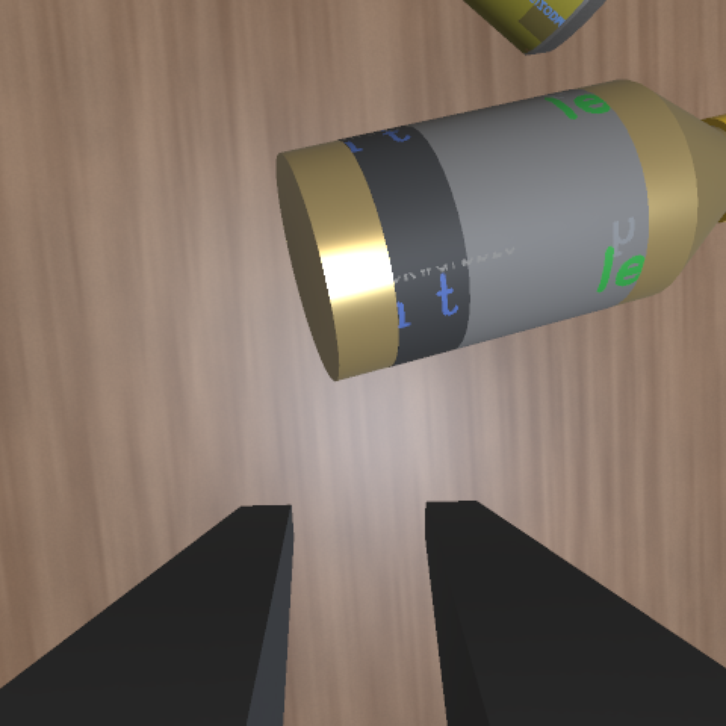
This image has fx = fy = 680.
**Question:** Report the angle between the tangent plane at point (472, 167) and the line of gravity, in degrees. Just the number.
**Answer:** 63

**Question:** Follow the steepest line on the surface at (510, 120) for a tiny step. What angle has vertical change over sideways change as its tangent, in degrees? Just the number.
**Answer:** 52

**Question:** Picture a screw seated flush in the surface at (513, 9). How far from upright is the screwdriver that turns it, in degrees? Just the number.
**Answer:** 80

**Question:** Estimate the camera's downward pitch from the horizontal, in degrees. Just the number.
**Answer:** 76

